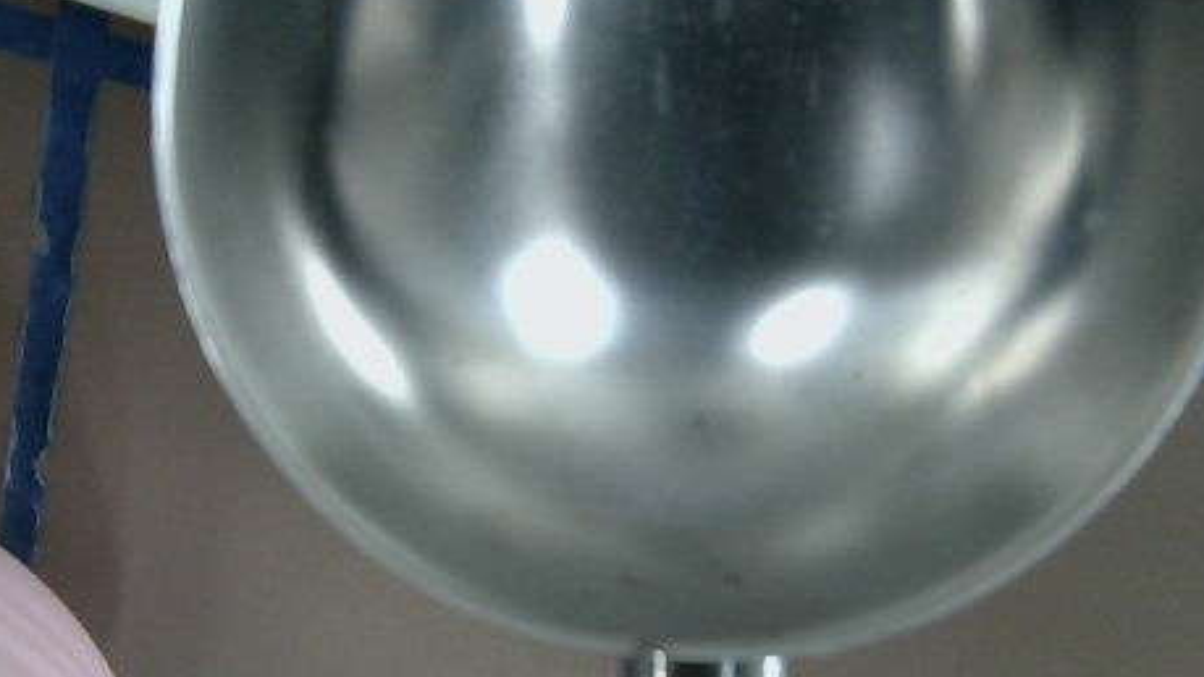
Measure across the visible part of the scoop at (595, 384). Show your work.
Actual size: about 10.7 cm
Edge pixels: (226, 384), (1194, 384)
Size in the image = 1194 - 226 = 968 px
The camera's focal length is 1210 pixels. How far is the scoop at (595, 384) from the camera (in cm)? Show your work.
Depth = focal length * actual size / size in the image = 1210 * 10.7 / 968 = 13.4 cm
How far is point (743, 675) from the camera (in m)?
0.107
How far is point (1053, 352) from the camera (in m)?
0.134
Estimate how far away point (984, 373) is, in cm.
13.3
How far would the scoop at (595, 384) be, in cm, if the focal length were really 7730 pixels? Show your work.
Depth = focal length * actual size / size in the image = 7730 * 10.7 / 968 = 85.4 cm
